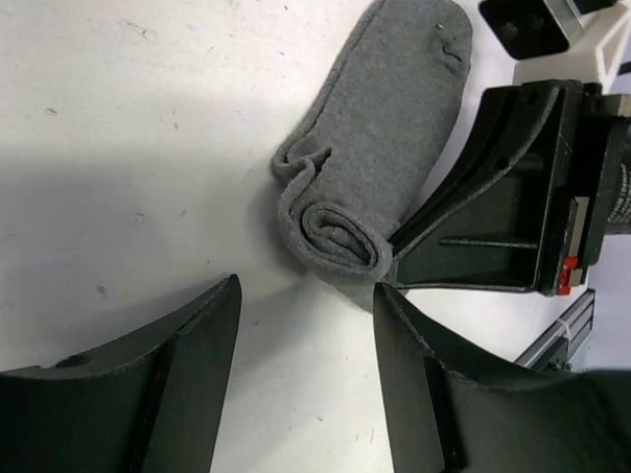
1. quick q: the point at (x=441, y=251) farther from cam than the point at (x=234, y=268)?
yes
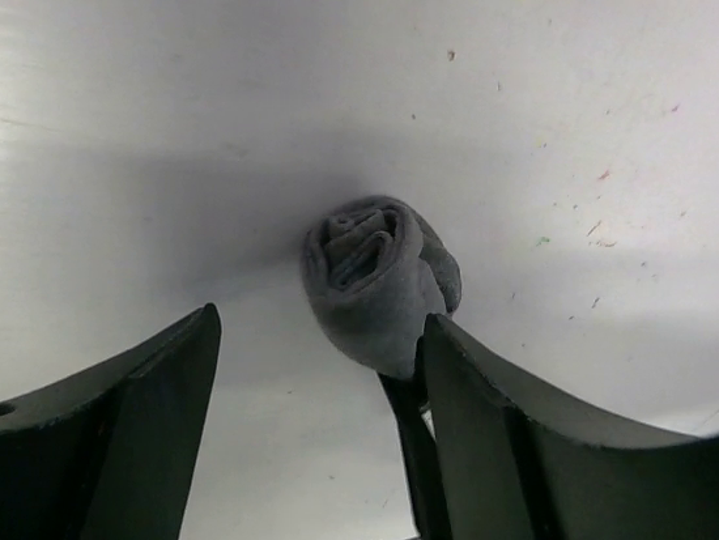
2. quick q: the point at (x=211, y=186) farther from cam than the point at (x=263, y=281)?
no
